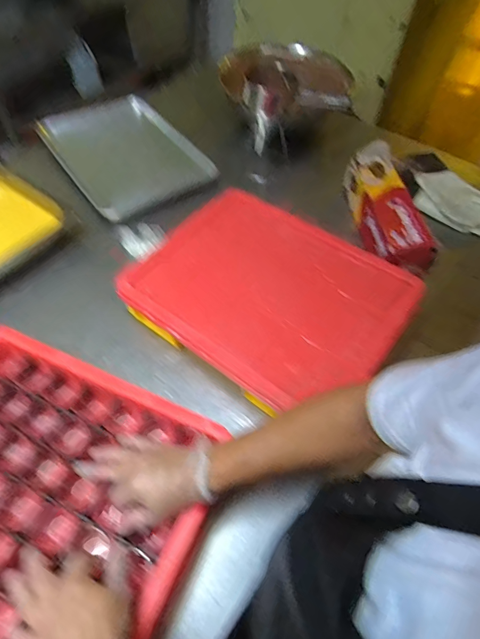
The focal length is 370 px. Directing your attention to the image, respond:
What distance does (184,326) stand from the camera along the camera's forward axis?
61.9 cm

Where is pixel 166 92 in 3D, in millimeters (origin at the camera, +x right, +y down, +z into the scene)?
(-297, -923, 1517)

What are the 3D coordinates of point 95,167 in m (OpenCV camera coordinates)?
(-0.376, -0.396, 0.975)

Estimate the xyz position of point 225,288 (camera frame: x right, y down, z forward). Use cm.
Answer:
(-2.6, -5.6, 67.5)

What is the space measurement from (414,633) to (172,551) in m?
0.314

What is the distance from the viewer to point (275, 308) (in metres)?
0.653

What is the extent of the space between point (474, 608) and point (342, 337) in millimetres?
446

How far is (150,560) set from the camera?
17.74 inches

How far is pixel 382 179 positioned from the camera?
2.846ft

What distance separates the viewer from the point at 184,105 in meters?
1.488

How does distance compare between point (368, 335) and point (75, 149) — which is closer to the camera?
point (368, 335)

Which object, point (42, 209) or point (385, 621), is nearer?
point (385, 621)

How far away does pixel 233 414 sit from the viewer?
634mm

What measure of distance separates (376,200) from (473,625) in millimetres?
779

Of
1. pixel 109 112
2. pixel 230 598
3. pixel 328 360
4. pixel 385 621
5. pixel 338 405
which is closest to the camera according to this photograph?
pixel 385 621

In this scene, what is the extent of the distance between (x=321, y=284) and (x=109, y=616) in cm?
54.8

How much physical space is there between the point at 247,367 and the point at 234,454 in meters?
0.146

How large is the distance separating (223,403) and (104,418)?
19.3 centimetres

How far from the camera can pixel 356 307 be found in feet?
2.167

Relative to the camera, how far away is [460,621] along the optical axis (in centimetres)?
19.8

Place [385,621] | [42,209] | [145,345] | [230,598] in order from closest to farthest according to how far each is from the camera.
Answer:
[385,621], [230,598], [145,345], [42,209]

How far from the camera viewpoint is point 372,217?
2.681ft
